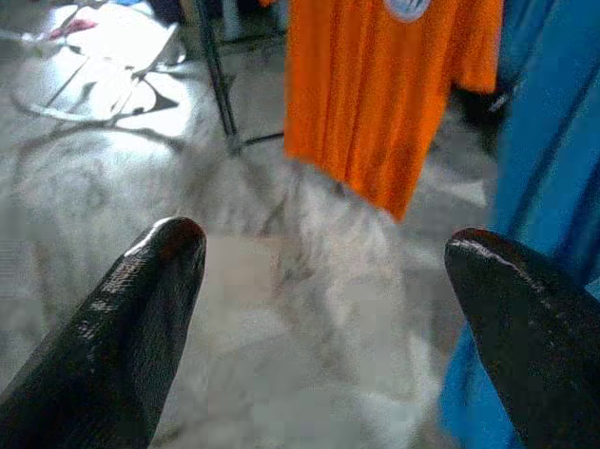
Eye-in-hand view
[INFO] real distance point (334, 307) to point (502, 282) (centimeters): 76.6
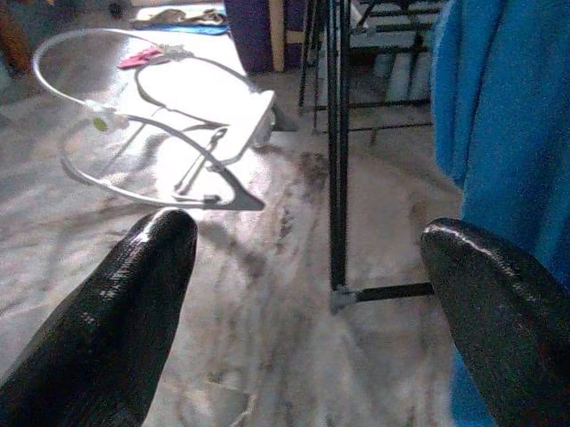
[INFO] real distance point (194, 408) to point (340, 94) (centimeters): 60.8
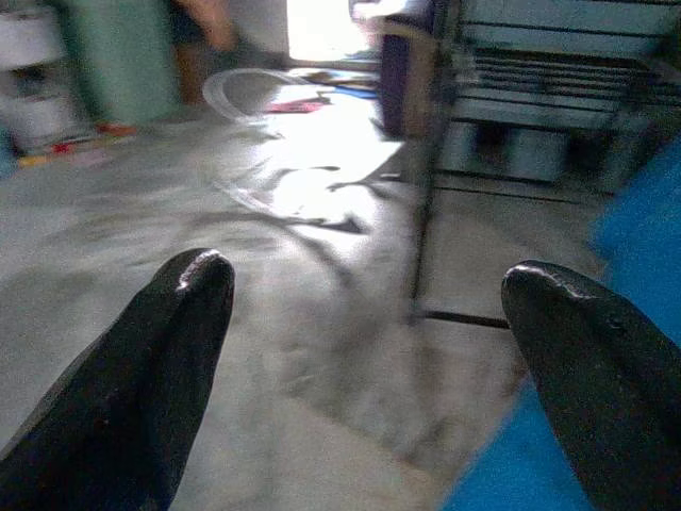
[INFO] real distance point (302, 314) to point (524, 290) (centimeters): 95.3
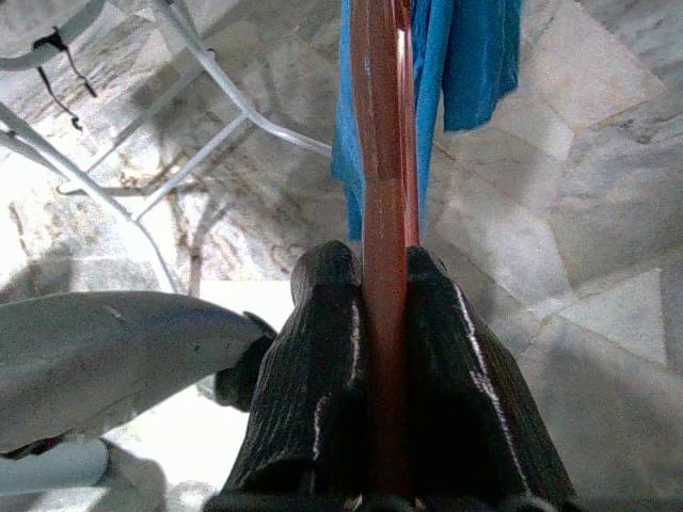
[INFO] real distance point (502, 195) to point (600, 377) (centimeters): 35.4
